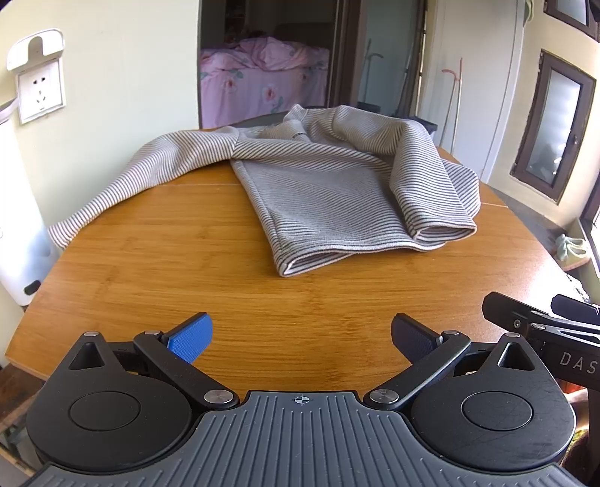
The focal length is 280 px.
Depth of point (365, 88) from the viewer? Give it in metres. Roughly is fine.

It's roughly 1.7 m from the lens.

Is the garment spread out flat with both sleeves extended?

No, it is only partly laid out, with one sleeve stretched to the left and the other side folded over.

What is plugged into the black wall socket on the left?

The wall socket is white rather than black, and nothing appears to be plugged into its front.

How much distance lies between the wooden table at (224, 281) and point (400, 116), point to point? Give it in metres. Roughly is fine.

approx 2.0 m

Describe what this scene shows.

A striped long-sleeved garment lies partly folded on a wooden table, with a dark gripper in the foreground that has a blue pad on its left finger. Behind the table, a doorway shows a bed with pink floral bedding. There is a white wall socket on the left and a dark-framed window on the right.

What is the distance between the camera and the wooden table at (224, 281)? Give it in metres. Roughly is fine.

It's 0.2 m away.

